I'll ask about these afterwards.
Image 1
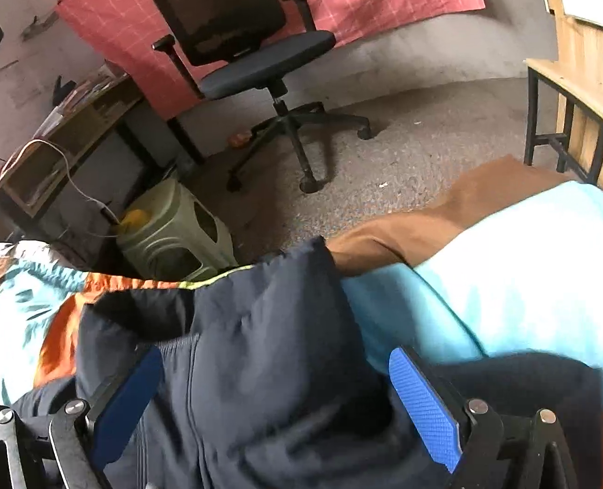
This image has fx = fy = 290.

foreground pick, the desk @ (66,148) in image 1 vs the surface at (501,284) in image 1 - The surface at (501,284) in image 1
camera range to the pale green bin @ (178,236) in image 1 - 738 mm
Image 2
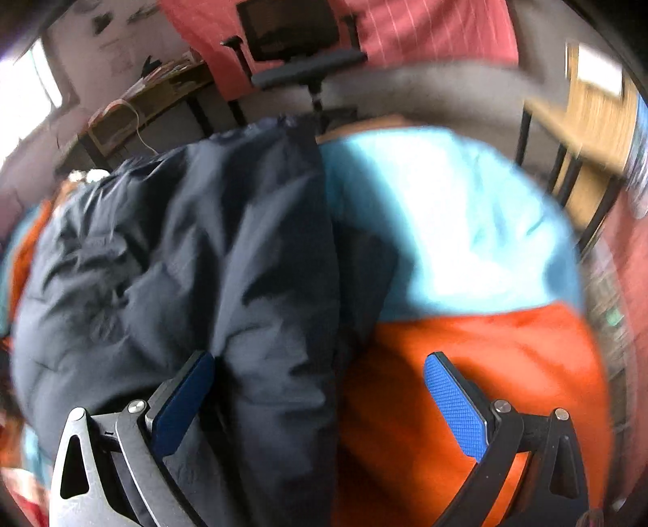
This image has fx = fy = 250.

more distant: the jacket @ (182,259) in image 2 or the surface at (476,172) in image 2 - The surface at (476,172) in image 2
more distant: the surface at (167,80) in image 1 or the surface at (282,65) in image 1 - The surface at (167,80) in image 1
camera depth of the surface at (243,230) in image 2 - 124 mm
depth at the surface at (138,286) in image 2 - 120 mm
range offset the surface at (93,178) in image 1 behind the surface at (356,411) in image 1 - 996 mm
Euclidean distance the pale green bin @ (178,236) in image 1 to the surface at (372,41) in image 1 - 1309 mm
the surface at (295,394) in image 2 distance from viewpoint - 90 mm
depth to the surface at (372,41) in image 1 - 1158 mm
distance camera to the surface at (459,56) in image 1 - 1155 mm
